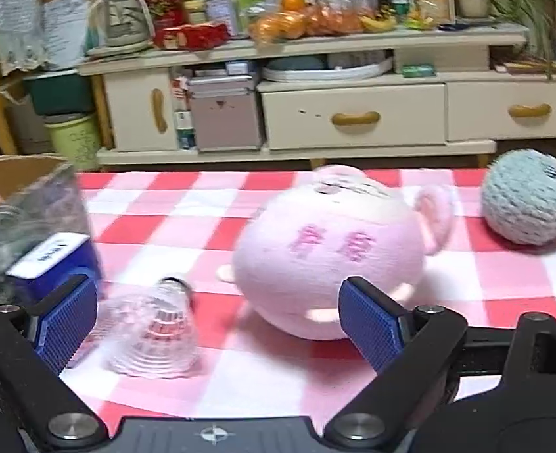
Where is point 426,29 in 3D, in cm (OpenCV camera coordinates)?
(41.0, -51.6, 122.0)

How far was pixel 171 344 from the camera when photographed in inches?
10.31

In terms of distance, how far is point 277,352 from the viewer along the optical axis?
0.29m

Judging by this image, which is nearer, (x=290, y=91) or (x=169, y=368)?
(x=169, y=368)

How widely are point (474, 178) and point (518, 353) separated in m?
0.41

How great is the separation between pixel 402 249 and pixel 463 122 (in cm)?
116.3

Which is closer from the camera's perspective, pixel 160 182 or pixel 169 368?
pixel 169 368

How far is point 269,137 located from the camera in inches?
54.36

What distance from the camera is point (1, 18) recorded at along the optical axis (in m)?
1.25

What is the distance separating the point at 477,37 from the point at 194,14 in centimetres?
85.3

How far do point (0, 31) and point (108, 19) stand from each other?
1.153ft

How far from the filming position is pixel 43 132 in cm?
172.2

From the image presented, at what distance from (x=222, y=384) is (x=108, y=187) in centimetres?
33.6

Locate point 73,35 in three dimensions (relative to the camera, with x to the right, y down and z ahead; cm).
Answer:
(-69.5, -64.7, 150.7)

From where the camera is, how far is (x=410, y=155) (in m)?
1.39

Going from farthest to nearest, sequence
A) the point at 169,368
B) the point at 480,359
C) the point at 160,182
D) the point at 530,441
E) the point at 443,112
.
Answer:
the point at 443,112 → the point at 160,182 → the point at 169,368 → the point at 480,359 → the point at 530,441

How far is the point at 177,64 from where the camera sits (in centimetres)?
133.5

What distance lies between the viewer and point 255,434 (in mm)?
60

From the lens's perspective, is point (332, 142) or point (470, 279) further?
point (332, 142)

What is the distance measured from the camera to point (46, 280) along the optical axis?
22.6cm

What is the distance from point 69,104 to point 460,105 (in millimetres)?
1241

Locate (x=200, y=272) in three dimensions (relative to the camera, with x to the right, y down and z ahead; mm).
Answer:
(-58, 35, 370)

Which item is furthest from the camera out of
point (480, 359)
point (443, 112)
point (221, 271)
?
point (443, 112)
